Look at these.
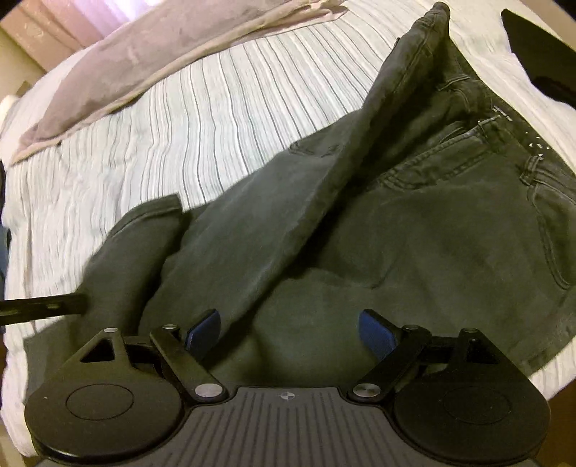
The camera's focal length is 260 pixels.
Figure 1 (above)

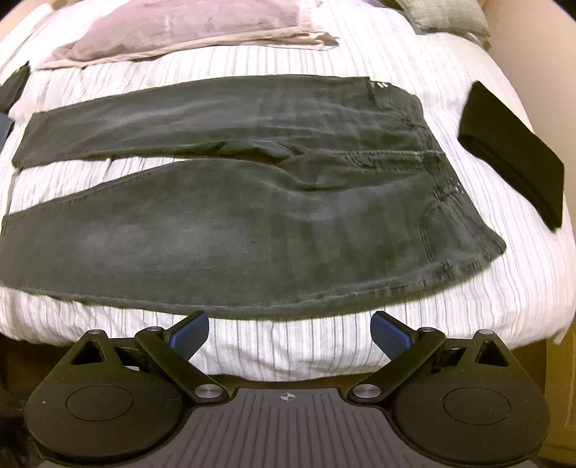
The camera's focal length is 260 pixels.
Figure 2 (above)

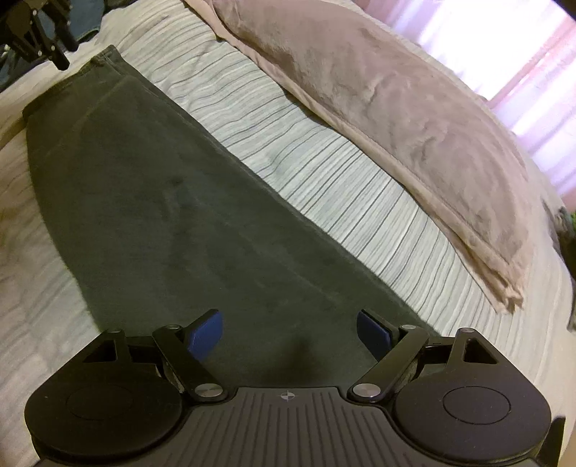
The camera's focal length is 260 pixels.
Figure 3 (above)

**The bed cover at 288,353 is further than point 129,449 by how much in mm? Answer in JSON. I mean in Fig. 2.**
{"result_mm": 266}

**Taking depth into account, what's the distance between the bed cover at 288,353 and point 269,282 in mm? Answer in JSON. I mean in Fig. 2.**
{"result_mm": 87}

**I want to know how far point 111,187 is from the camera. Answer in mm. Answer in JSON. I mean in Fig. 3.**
{"result_mm": 221}

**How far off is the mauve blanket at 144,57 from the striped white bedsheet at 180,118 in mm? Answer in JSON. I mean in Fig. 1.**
{"result_mm": 219}

